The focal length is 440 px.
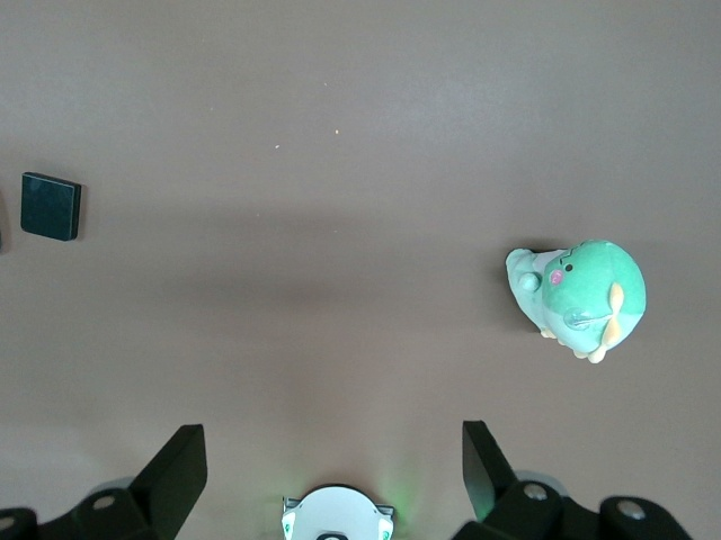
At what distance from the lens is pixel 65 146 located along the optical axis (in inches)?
23.44

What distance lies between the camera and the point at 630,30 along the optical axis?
1.740 feet

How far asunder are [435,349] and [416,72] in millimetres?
386

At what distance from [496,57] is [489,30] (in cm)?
3.3

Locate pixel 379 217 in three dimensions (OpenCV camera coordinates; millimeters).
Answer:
(22, -75, 604)

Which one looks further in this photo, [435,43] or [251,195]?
[251,195]

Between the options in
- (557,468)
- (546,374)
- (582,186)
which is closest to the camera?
(582,186)

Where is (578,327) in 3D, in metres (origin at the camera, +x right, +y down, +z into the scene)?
(0.226, 0.059, 0.456)

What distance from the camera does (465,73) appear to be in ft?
1.81

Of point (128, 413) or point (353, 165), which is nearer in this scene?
point (353, 165)

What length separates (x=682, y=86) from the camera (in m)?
0.54

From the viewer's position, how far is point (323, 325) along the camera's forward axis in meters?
0.65

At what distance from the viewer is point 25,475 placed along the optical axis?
0.75m

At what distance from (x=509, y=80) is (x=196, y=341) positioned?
22.65 inches

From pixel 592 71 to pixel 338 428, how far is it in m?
0.62

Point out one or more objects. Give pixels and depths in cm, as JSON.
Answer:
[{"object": "green dinosaur plush", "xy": [580, 287], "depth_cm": 44.7}]

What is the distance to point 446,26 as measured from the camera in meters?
0.54

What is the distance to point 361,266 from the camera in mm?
623
